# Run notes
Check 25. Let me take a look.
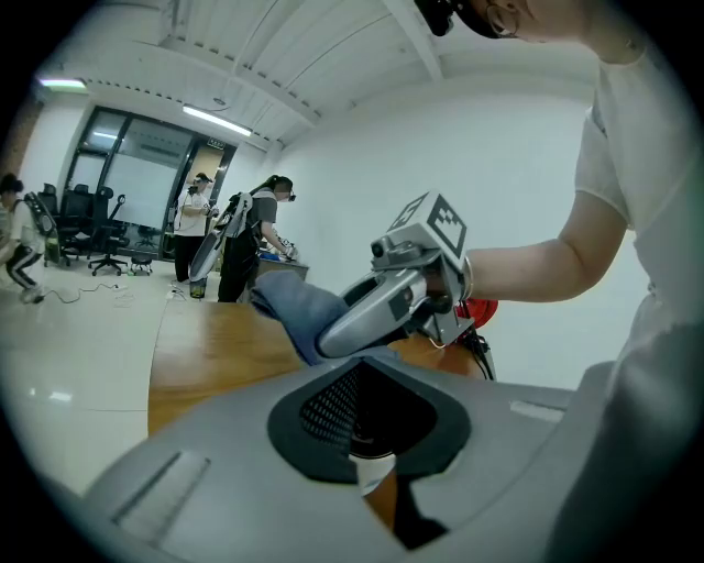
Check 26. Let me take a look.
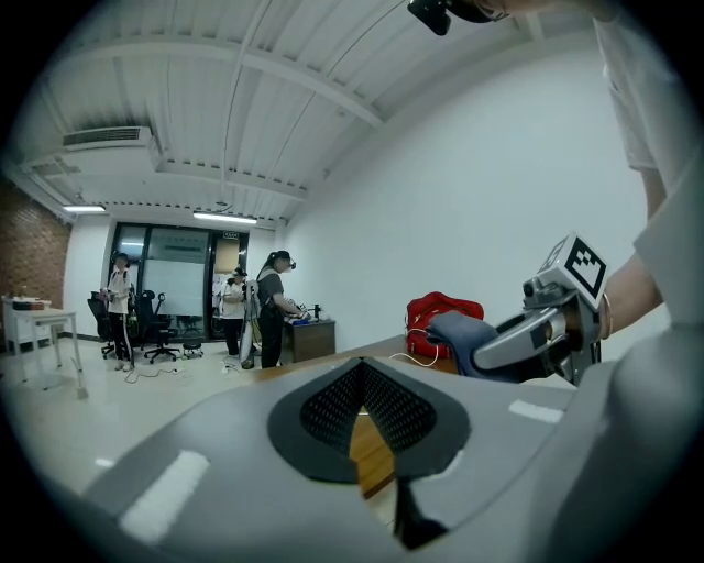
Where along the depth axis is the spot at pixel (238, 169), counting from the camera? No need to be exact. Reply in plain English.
197 centimetres or so.

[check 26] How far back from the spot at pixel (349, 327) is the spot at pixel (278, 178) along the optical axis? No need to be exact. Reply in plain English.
Around 69 centimetres deeper.

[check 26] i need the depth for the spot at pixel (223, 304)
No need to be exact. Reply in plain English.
Looks like 211 centimetres.

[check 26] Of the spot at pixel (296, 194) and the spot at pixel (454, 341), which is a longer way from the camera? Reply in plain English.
The spot at pixel (296, 194) is the more distant one.

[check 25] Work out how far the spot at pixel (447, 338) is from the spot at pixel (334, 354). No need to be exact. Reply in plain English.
Straight line: 13 centimetres.

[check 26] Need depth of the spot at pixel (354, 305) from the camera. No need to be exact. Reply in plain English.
Its depth is about 163 centimetres.

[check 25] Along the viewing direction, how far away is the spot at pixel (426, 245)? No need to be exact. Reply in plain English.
Depth: 15 centimetres.

